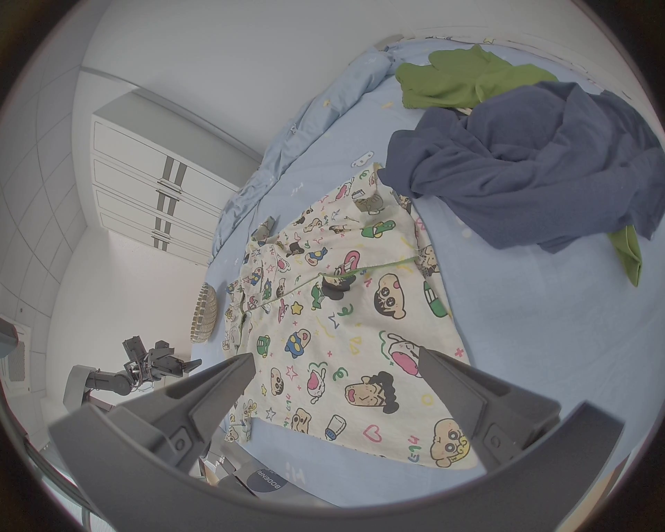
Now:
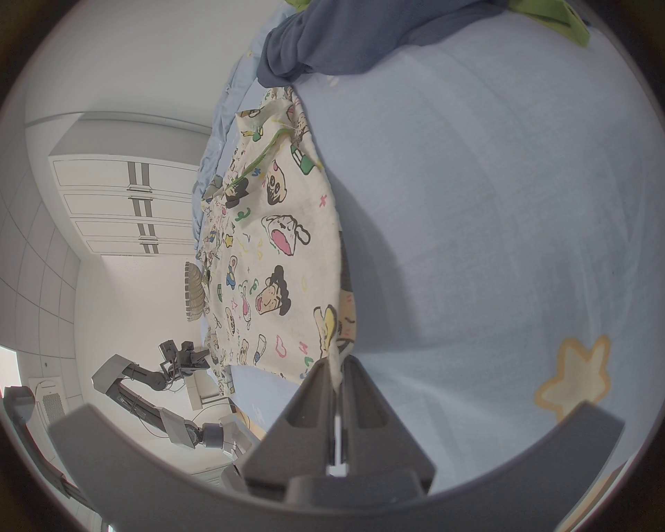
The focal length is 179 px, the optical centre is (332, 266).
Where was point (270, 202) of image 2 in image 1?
[379, 310]
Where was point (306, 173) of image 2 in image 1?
[437, 314]
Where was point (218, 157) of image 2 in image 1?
[266, 191]
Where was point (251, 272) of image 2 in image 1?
[336, 358]
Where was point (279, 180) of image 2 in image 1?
[396, 297]
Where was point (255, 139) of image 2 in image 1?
[364, 234]
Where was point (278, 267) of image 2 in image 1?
[385, 373]
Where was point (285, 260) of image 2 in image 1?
[399, 373]
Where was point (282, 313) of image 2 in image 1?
[386, 411]
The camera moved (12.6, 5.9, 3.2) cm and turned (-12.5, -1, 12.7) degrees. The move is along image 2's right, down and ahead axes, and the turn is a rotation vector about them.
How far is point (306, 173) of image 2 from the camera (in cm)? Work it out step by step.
In image 1: (437, 314)
Lens distortion: too large to triangulate
Estimated depth ≈ 12.3 cm
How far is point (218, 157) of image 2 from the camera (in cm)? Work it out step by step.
In image 1: (266, 191)
Lens distortion: too large to triangulate
Estimated depth ≈ 61.4 cm
